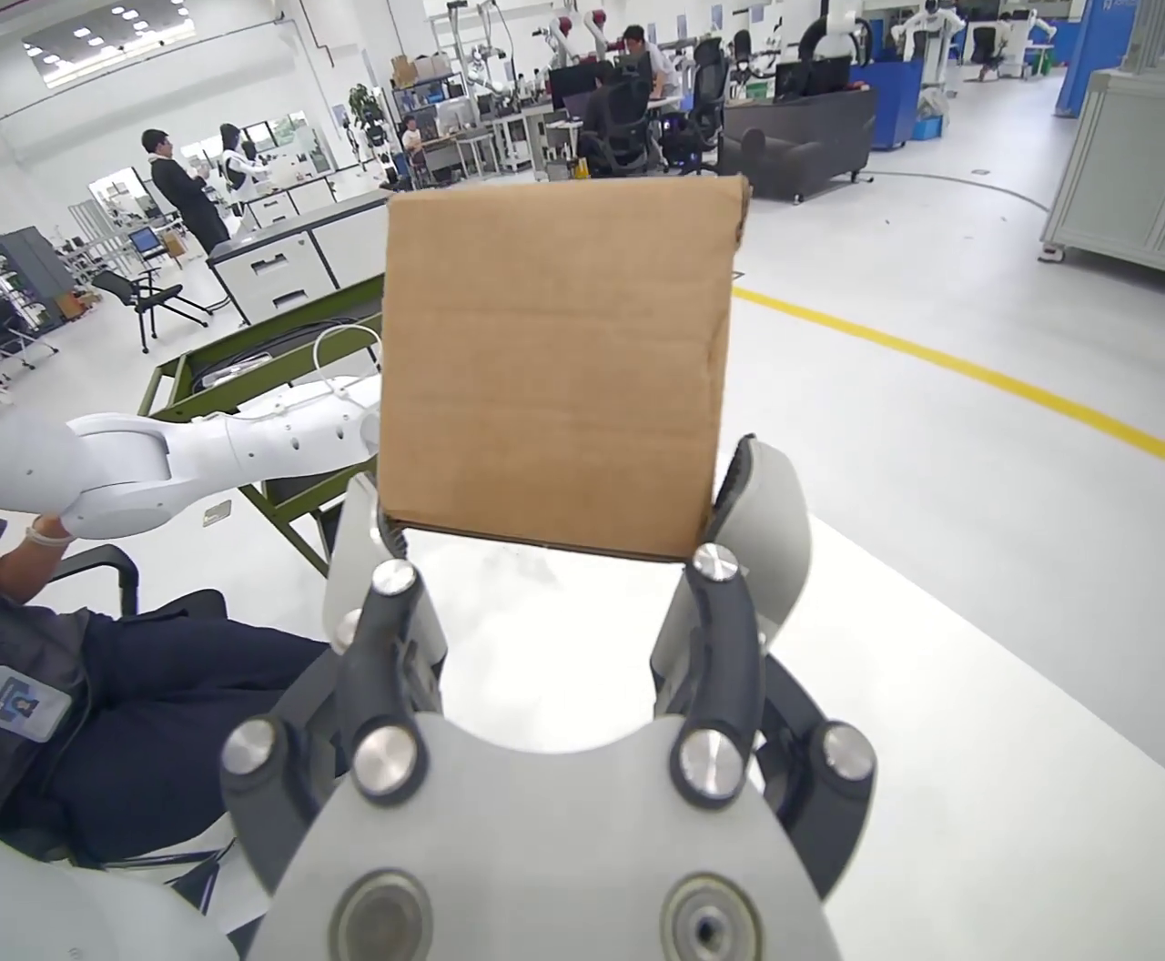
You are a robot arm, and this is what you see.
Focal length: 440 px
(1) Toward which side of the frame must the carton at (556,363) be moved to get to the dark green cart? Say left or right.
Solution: left
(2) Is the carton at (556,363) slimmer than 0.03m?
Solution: no
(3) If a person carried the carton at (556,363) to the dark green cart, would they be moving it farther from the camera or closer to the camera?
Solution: farther
